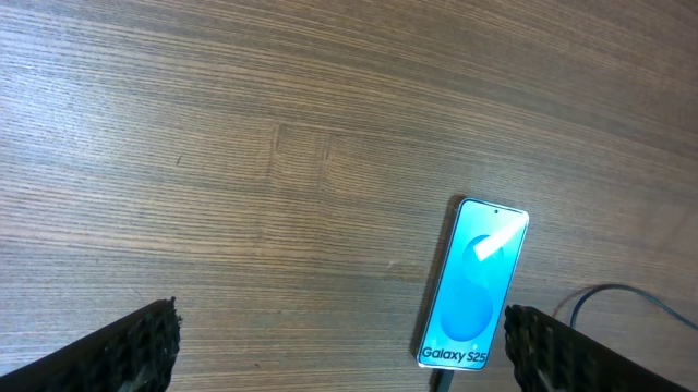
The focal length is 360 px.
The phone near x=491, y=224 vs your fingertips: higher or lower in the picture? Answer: higher
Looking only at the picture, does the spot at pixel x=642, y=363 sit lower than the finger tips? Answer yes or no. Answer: yes
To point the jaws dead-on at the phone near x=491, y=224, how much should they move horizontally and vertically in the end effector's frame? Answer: 11.8 cm right and 7.8 cm down
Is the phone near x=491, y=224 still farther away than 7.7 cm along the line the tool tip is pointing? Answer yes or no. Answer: yes
